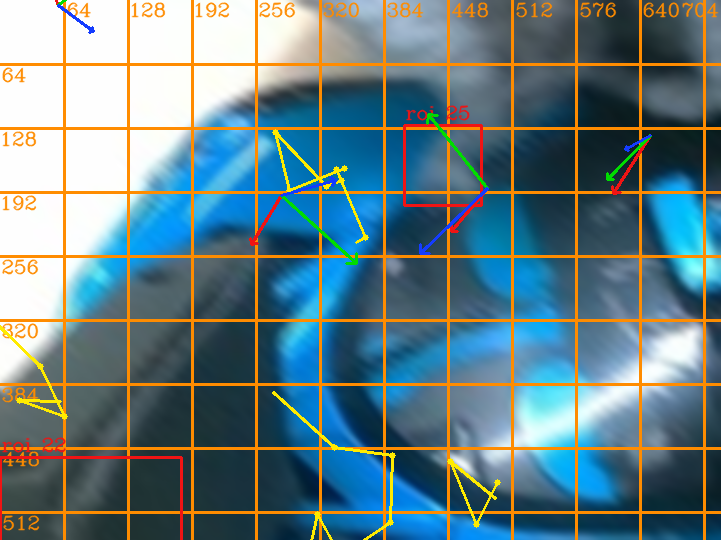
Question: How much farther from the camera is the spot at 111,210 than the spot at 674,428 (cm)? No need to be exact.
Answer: Around 5 centimetres deeper.

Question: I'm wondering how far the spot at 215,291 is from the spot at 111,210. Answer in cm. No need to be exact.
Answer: Close to 7 centimetres.

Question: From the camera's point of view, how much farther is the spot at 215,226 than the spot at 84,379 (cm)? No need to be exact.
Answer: Something like 5 centimetres.

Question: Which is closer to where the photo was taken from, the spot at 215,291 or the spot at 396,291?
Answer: The spot at 215,291, by the look of it.

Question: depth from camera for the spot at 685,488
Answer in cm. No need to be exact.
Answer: Maybe 10 centimetres.

